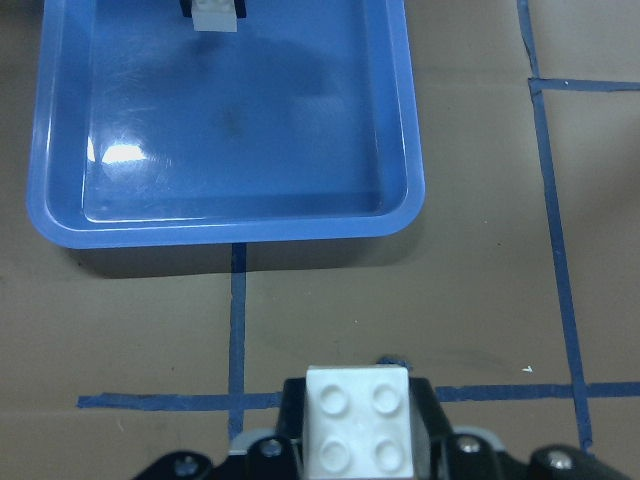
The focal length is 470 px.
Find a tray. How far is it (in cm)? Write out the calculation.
Location: (405, 151)
Endpoints: (32, 136), (419, 136)
Apparent span = 419 − 32 = 387 px
Actual span ≈ 26.1 cm
Depth = focal length × actual span ÷ apparent span = 470 × 26.1 ÷ 387 = 31.7 cm
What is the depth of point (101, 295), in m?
0.32
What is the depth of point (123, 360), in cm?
30.8
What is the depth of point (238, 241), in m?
0.30
